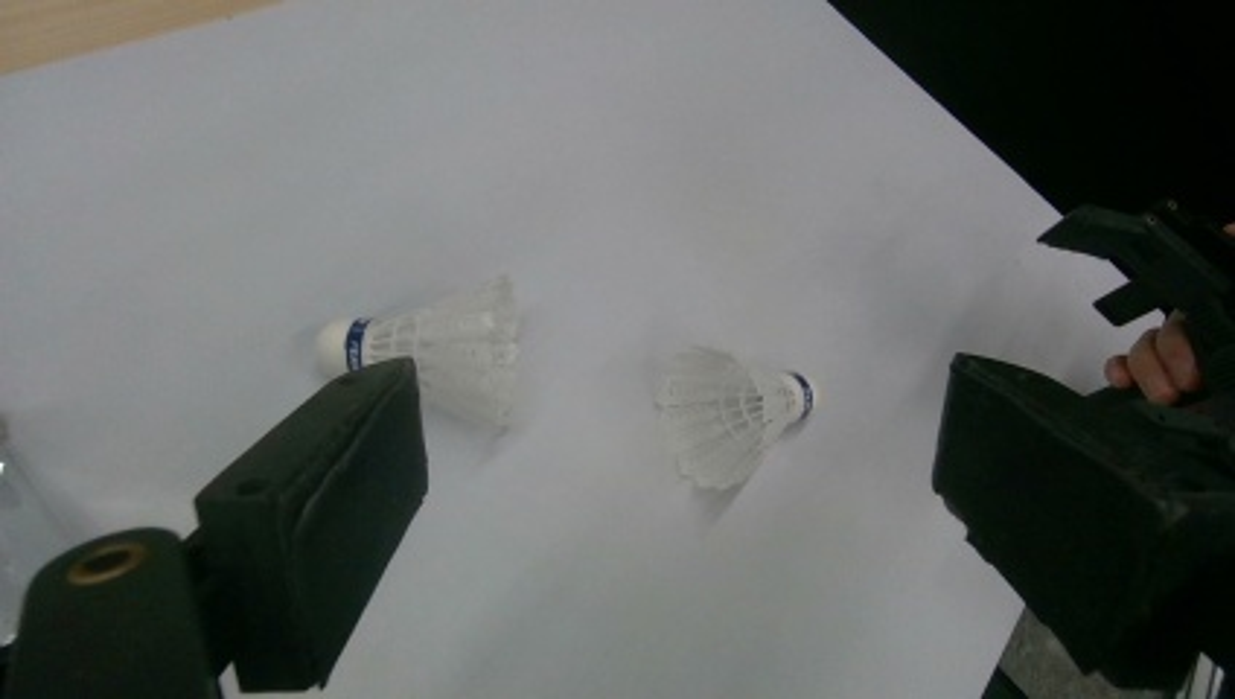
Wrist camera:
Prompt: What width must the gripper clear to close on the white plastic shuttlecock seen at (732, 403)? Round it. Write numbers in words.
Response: six centimetres

